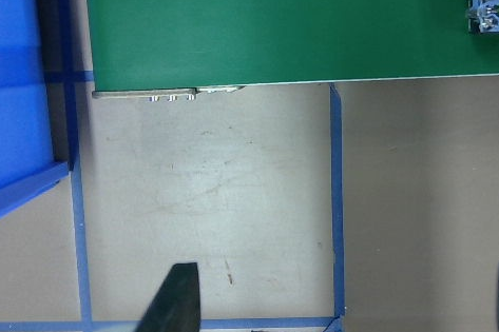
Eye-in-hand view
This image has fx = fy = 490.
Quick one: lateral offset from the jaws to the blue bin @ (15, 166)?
Left 25.0 cm.

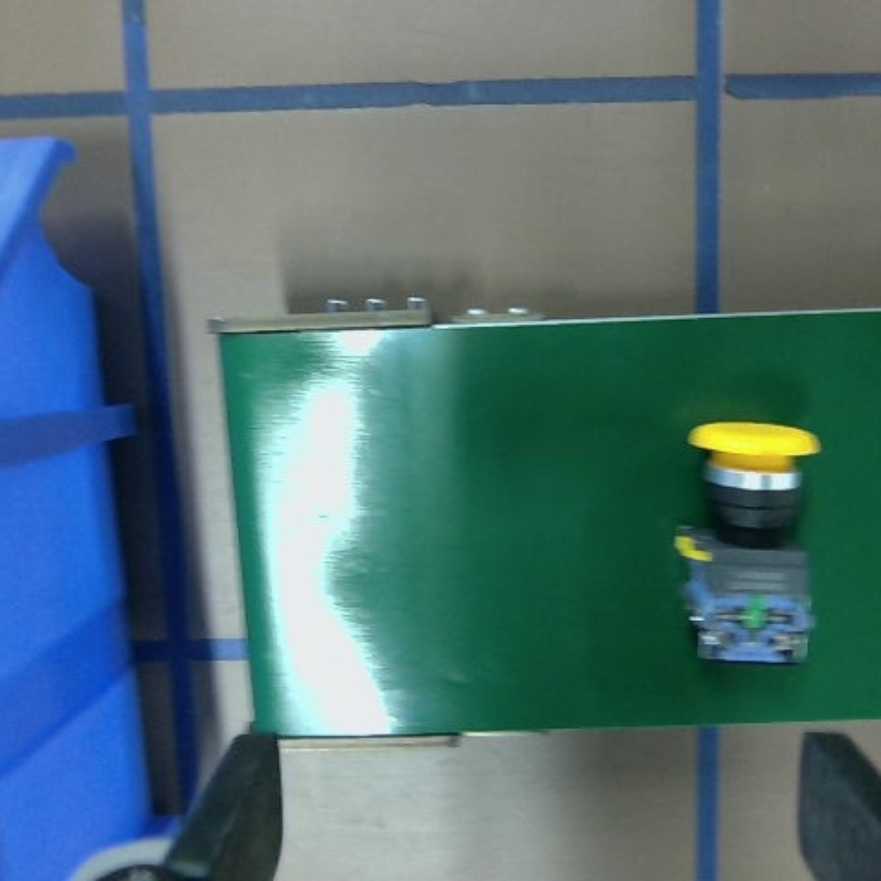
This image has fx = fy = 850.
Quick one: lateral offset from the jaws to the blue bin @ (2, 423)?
Left 16.9 cm.

